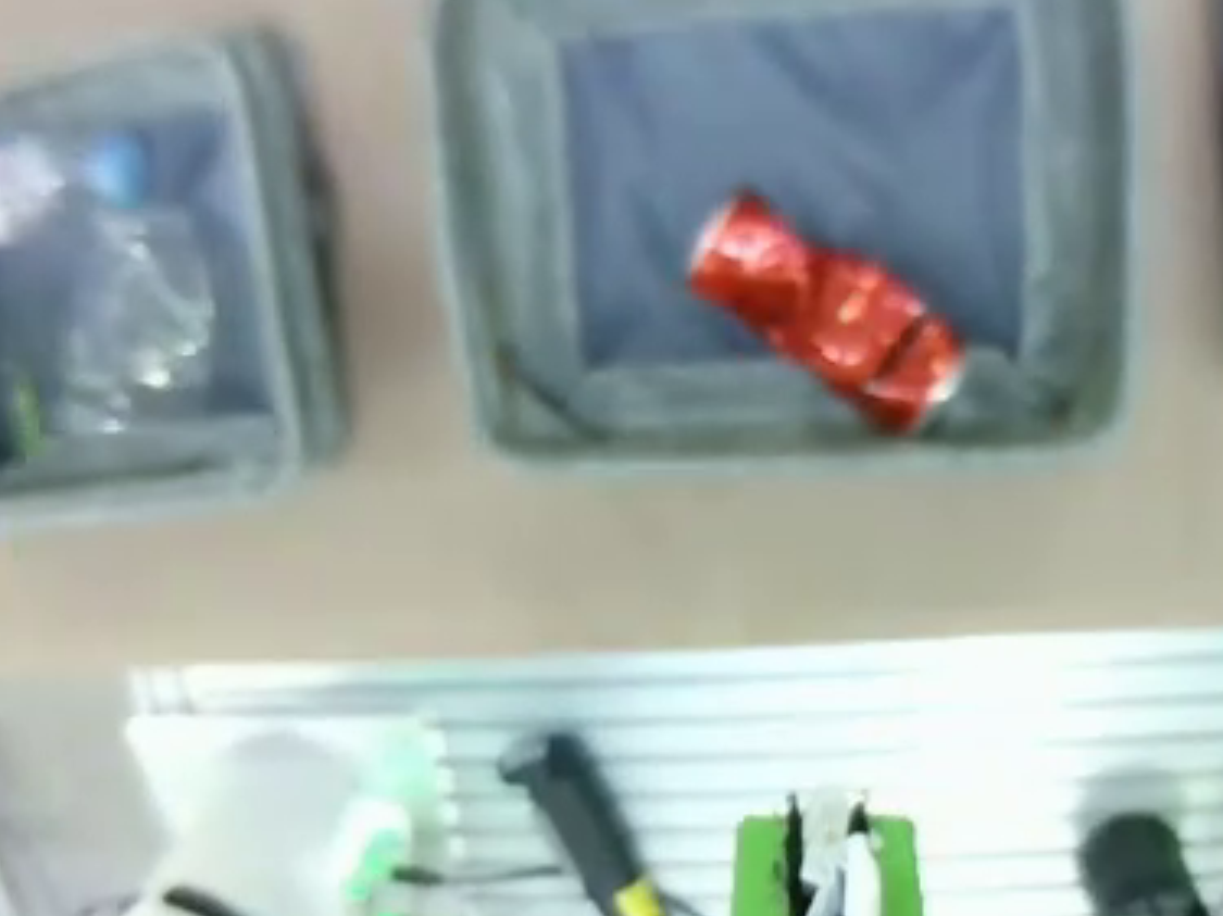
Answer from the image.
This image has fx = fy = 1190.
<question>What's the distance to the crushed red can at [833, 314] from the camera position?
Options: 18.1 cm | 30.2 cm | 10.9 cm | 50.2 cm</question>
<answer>50.2 cm</answer>
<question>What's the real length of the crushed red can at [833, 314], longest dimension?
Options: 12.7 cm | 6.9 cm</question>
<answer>12.7 cm</answer>
